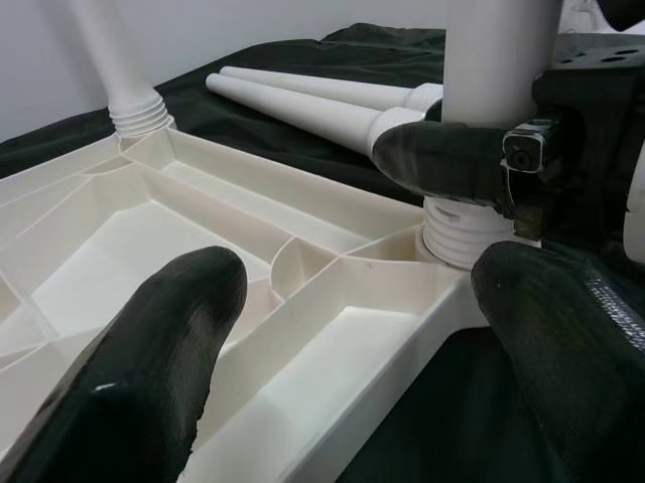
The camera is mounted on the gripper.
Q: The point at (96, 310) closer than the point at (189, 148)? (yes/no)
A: yes
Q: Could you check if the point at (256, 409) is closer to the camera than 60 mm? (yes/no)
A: no
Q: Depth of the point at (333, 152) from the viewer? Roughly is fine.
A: 335 mm
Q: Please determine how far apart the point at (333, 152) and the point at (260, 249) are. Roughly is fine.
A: 132 mm
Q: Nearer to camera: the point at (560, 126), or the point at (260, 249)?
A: the point at (560, 126)
